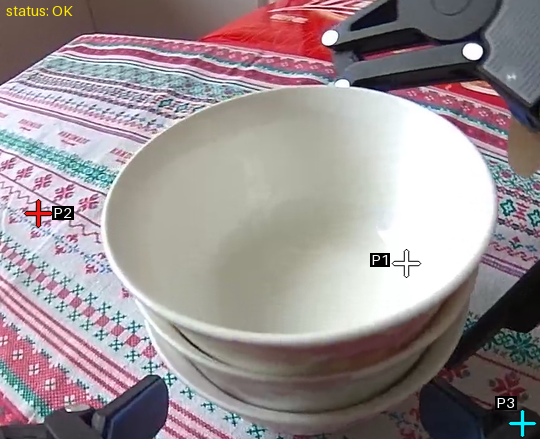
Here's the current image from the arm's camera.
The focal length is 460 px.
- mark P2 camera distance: 10.8 inches
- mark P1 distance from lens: 5.7 inches
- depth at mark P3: 3.3 inches
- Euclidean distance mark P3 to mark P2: 11.3 inches
